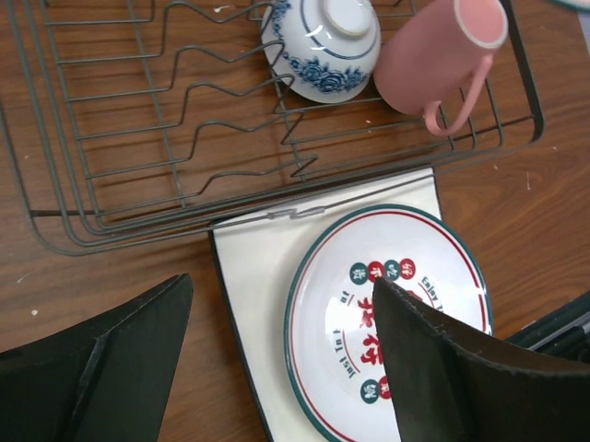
| larger camera distance point (155, 354) or point (274, 370) | Point (274, 370) |
| direct distance point (407, 307)–point (155, 354) | 77mm |
| depth reading for point (410, 169) | 317mm |
| sensor-to-point (572, 161) distance | 526mm |
| point (84, 74) observed depth | 293mm |
| point (572, 161) distance from point (576, 215) | 81mm |
